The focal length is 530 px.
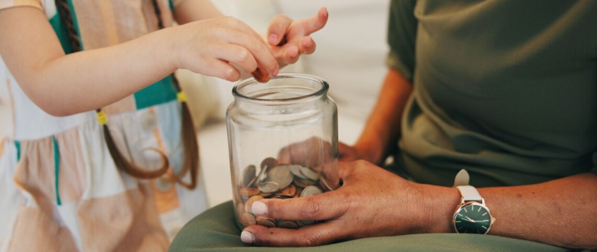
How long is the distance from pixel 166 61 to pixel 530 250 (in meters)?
0.55

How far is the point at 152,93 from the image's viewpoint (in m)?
0.95

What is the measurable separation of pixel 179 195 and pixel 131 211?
0.12 m

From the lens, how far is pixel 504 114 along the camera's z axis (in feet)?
2.76

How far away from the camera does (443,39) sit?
916 millimetres

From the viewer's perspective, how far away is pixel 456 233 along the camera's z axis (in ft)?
2.40

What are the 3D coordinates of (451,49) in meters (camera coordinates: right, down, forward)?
(0.26, -0.13, 0.90)

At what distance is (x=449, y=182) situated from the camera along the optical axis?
93 centimetres

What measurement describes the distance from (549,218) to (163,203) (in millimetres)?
669

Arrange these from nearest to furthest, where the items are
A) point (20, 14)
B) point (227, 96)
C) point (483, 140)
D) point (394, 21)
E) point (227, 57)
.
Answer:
point (227, 57) → point (20, 14) → point (483, 140) → point (394, 21) → point (227, 96)

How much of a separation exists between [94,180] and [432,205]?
0.56 metres

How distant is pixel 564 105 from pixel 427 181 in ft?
0.91

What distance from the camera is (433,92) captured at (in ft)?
3.21

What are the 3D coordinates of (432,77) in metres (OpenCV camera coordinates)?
(0.24, -0.09, 0.96)

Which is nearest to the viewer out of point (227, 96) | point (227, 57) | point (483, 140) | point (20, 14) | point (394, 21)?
point (227, 57)

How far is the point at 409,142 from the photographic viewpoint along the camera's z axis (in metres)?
1.00

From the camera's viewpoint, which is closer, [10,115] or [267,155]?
[267,155]

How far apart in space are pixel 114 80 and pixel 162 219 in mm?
385

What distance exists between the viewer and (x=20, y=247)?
2.71ft

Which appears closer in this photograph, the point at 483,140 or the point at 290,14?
the point at 483,140

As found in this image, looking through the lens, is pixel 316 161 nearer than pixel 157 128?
Yes

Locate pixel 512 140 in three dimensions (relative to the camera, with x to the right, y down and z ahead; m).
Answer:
(0.34, 0.02, 0.86)

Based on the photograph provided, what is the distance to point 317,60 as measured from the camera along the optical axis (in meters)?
1.53
